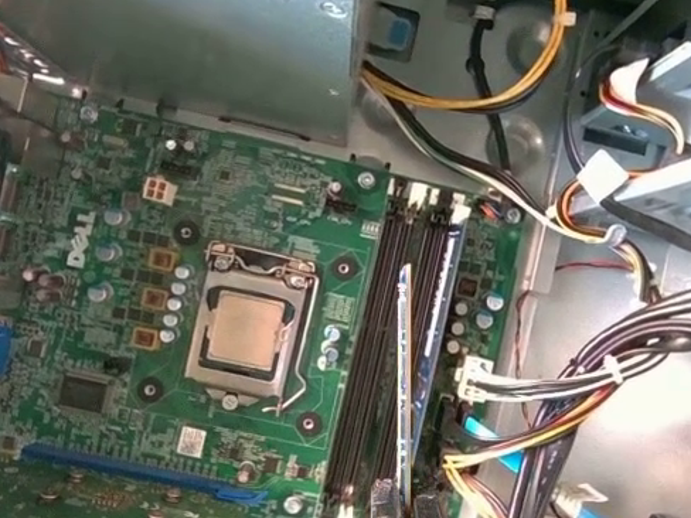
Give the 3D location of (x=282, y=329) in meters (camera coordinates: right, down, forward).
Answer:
(-0.029, 0.033, 0.260)

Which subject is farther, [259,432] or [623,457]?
[623,457]

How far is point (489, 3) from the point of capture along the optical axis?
28.5 centimetres

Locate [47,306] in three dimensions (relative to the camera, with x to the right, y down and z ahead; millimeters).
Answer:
(-138, 22, 264)

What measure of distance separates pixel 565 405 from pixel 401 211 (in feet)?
0.359

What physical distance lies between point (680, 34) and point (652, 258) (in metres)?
0.091

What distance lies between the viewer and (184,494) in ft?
0.797

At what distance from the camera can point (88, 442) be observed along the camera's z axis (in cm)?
26.1

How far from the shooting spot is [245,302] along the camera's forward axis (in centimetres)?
26.0

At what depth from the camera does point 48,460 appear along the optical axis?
248mm

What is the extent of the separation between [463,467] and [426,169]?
14.2 centimetres

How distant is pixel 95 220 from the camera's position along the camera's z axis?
0.267m

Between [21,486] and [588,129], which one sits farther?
[588,129]

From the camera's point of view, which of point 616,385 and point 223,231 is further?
point 223,231

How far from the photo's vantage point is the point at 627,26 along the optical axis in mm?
248

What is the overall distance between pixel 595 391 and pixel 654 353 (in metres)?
0.027

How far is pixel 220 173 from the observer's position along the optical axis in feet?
0.883
